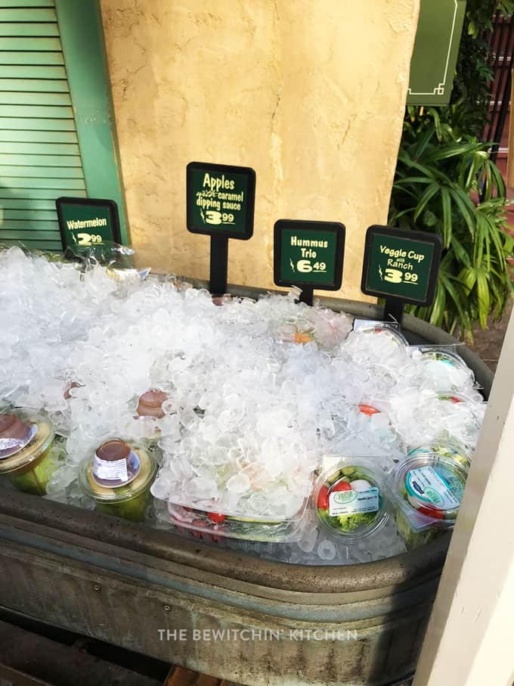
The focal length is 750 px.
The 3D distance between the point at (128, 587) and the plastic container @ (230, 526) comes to 14 centimetres.
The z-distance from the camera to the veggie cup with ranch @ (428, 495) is 91 centimetres.
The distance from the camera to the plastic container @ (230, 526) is 91 centimetres.
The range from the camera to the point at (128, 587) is 90 centimetres.
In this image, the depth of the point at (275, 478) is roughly 93 centimetres.
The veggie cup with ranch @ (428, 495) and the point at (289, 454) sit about 18 centimetres from each other.
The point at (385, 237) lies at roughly 121 centimetres from the camera.
